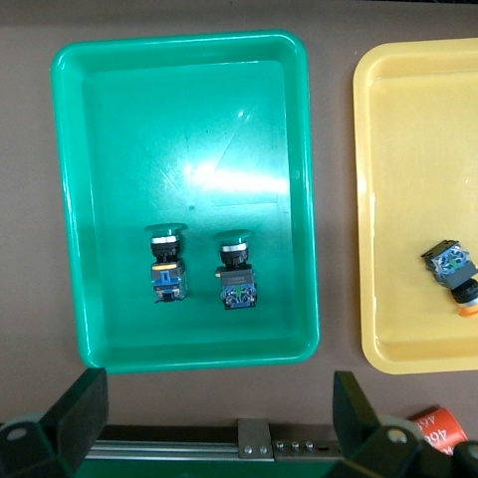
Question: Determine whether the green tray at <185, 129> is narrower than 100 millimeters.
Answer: nope

